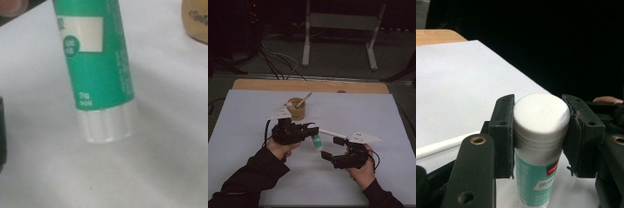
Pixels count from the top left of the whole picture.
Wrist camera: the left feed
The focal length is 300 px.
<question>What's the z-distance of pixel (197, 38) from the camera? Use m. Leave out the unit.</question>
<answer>0.308</answer>
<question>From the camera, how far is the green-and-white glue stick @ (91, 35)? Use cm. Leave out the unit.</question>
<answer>10.9</answer>
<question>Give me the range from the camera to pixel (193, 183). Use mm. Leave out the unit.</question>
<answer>203</answer>
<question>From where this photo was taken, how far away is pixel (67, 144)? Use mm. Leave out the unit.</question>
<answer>262</answer>
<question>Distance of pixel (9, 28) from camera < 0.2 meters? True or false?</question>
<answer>False.</answer>
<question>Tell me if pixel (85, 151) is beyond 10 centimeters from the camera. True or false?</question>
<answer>True.</answer>
